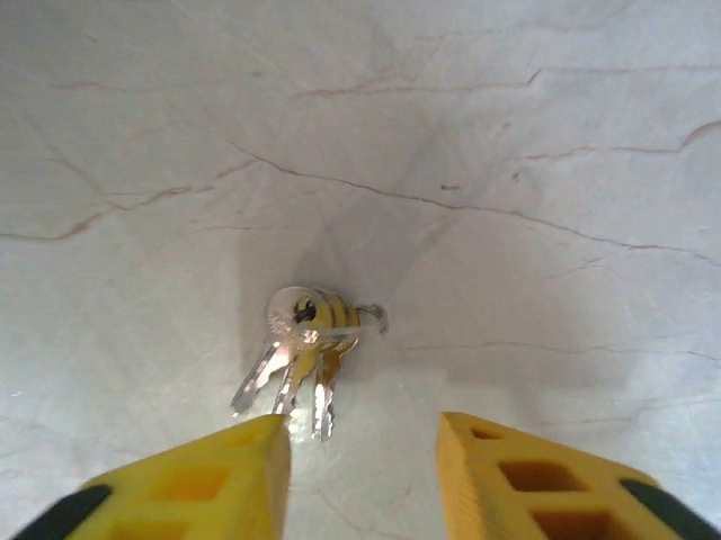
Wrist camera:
What's the z-distance of the surface at [489, 209] from the camera?
A) 4.5 centimeters B) 2.1 centimeters C) 9.7 centimeters
Answer:
C
Where along the depth axis is the surface at [382, 98], counting from the camera?
A) 5.2 centimeters B) 9.3 centimeters
Answer:
B
How far from the surface at [489, 209] is the desk at [541, 169]?
Answer:
1.4 centimeters.
